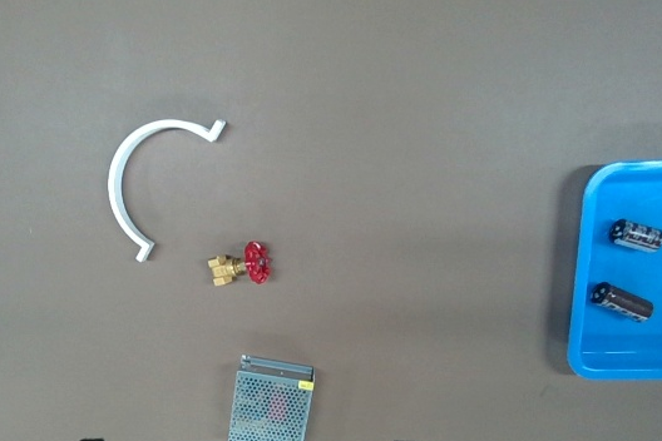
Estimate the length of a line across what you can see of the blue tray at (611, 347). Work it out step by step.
Actual size ≈ 26.2 cm
Edges: (622, 163), (622, 378)
Size in the image = 378 - 163 = 215 px
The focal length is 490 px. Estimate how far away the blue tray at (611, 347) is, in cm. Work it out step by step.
Distance from the camera = focal length * actual size / size in the image = 490 * 26.2 / 215 = 59.7 cm
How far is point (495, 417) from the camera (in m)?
0.650
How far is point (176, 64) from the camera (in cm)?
57.5
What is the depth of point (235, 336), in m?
0.646
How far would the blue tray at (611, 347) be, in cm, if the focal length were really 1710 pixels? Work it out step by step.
Distance from the camera = focal length * actual size / size in the image = 1710 * 26.2 / 215 = 208.4 cm
